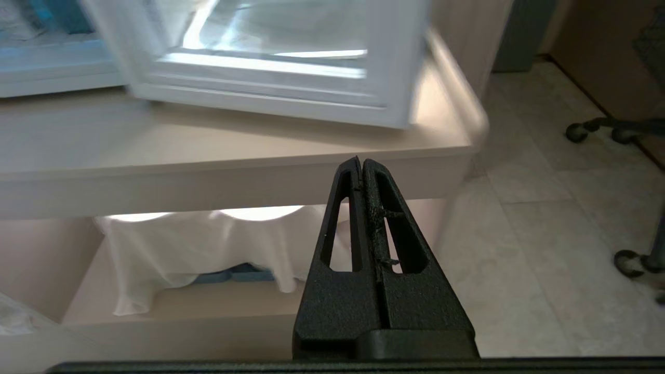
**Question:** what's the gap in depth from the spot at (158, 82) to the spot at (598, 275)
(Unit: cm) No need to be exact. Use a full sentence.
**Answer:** Seen from the camera, the spot at (598, 275) lies further off than the spot at (158, 82) by about 77 centimetres.

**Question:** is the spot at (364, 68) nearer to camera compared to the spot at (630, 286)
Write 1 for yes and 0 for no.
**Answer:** 1

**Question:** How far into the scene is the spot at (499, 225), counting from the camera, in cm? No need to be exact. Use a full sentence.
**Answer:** The z-distance from the camera to the spot at (499, 225) is 135 centimetres.

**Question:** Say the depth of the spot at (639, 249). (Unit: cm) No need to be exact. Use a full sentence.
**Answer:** The camera is separated from the spot at (639, 249) by 125 centimetres.

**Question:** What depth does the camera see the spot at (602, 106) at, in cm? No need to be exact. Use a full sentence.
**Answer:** Along the camera's viewing axis, the spot at (602, 106) is 177 centimetres out.

